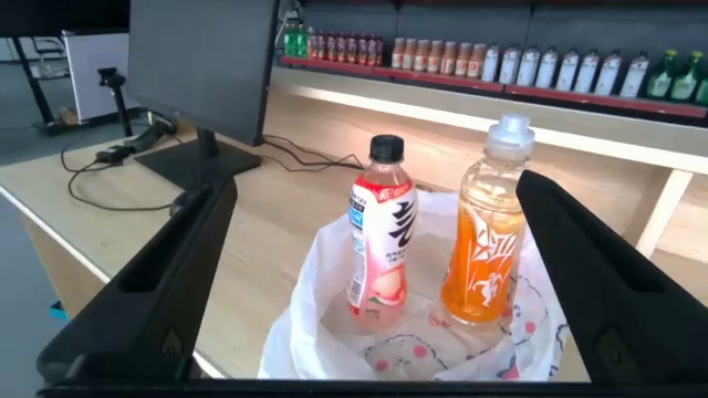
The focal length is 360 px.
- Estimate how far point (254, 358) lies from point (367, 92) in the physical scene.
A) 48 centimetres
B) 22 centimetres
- A) 48 centimetres
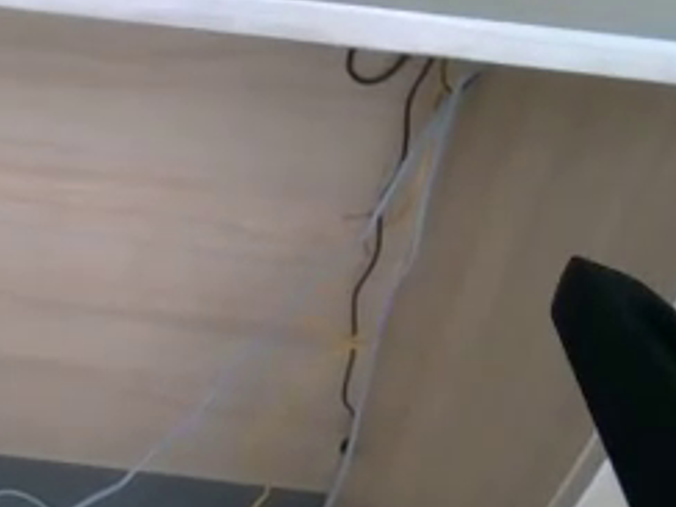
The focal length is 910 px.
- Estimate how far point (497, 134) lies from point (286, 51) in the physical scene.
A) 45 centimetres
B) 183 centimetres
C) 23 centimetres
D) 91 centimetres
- C) 23 centimetres
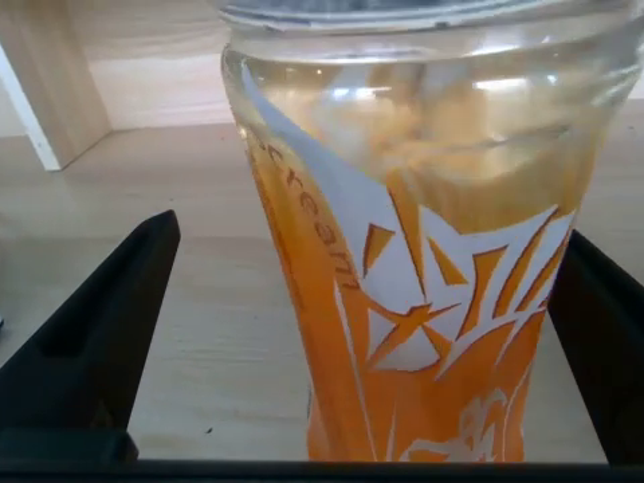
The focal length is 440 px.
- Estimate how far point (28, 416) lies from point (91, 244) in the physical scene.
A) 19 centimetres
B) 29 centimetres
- B) 29 centimetres
